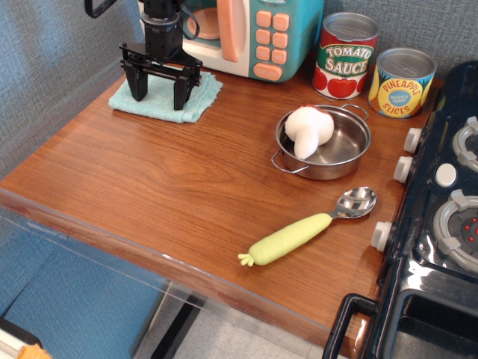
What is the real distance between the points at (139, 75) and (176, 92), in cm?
5.4
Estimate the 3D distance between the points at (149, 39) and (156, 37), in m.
0.01
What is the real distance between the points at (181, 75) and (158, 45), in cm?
4.1
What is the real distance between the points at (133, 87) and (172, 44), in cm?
7.5
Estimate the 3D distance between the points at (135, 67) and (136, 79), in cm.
1.5
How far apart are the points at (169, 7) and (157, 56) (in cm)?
5.7
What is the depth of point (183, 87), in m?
0.53
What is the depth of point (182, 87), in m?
0.53
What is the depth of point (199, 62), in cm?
52.2
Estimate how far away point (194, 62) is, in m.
0.52
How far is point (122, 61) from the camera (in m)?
0.55
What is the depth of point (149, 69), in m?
0.54
